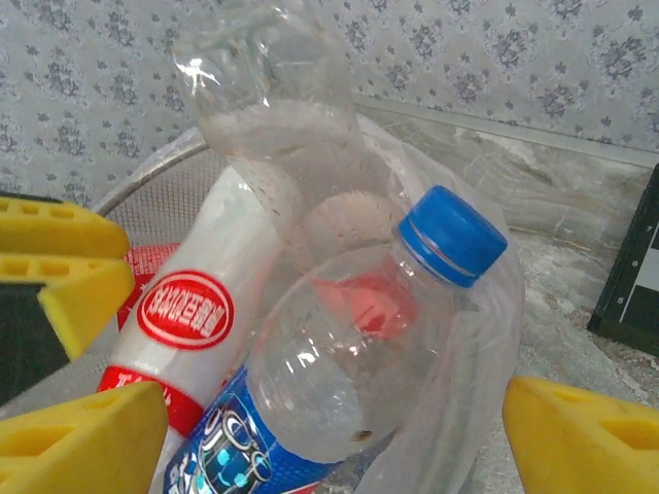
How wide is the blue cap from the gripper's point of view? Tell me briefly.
About 1.1 in.
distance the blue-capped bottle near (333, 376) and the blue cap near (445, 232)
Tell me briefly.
Roughly 2.2 in in a straight line.
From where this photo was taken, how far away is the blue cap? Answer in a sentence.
It's roughly 4.5 in from the lens.
